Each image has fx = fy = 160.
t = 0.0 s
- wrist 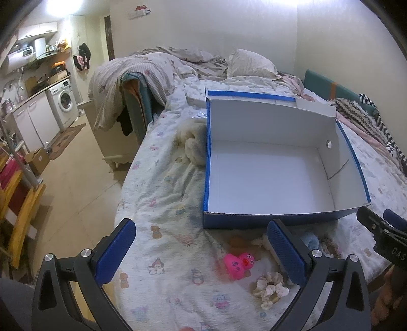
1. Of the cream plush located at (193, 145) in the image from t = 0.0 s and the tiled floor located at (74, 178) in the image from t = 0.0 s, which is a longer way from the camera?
The tiled floor.
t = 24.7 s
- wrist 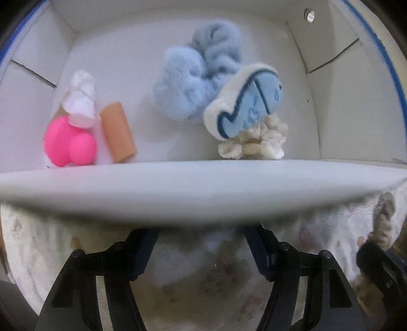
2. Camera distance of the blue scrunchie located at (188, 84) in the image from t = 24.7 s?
Around 8.8 cm.
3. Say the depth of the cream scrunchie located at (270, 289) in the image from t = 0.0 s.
Around 18.4 cm.
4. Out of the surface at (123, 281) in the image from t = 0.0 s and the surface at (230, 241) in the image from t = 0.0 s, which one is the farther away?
The surface at (230, 241) in the image from t = 0.0 s.
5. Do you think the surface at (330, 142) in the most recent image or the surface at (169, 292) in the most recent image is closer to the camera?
The surface at (169, 292) in the most recent image.
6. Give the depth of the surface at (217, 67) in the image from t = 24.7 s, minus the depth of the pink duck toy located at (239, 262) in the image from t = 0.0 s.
-9.9 cm.
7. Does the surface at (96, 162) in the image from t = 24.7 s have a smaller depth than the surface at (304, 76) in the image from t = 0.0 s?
Yep.
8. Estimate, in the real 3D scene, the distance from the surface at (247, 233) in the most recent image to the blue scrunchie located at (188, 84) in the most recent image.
Around 10.8 cm.
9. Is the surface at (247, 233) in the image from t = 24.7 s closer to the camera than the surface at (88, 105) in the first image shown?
Yep.
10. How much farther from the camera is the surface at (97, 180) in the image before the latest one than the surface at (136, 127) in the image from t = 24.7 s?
90.5 cm.
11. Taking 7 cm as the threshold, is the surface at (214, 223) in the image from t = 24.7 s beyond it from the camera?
Yep.
